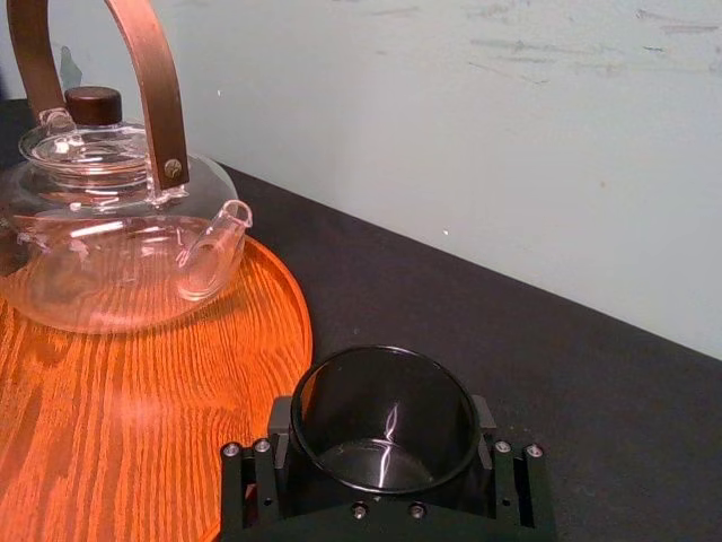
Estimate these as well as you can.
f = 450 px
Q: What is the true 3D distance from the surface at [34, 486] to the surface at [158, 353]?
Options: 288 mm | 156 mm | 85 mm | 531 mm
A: 85 mm
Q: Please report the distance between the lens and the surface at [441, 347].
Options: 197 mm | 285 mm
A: 285 mm
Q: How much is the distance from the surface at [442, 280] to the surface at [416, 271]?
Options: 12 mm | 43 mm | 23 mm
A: 23 mm
